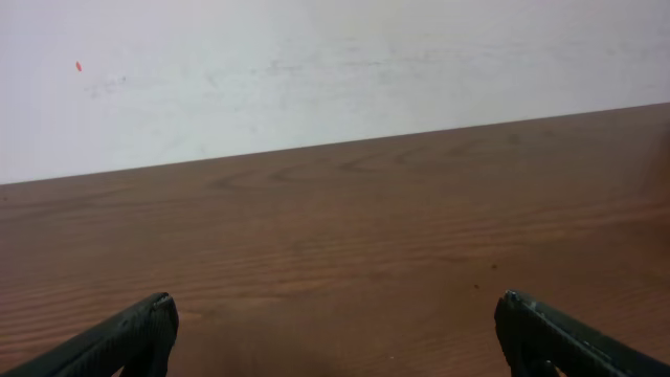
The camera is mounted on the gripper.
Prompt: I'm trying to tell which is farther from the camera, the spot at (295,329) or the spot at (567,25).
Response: The spot at (567,25), I'd say.

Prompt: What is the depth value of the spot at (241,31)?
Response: Close to 493 mm.

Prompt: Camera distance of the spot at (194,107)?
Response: I'd estimate 525 mm.

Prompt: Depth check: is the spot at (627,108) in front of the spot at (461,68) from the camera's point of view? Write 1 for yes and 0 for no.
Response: 0

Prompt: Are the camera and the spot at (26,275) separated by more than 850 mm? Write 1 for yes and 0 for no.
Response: 0

